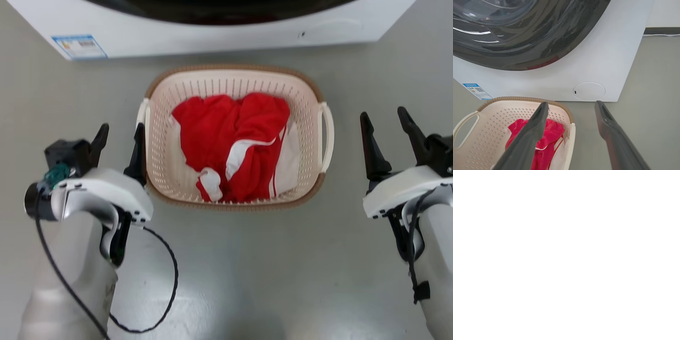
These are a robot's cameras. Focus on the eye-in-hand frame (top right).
camera distance the round cover near (589, 91) minus point (538, 29):
17.5 cm.
camera distance point (634, 118) minus point (479, 14):
15.5 cm.
camera distance point (499, 61) minus point (561, 57):
4.5 cm.
range to point (590, 139):
37.9 cm.
direct distance point (634, 118)–point (538, 29):
40.7 cm.
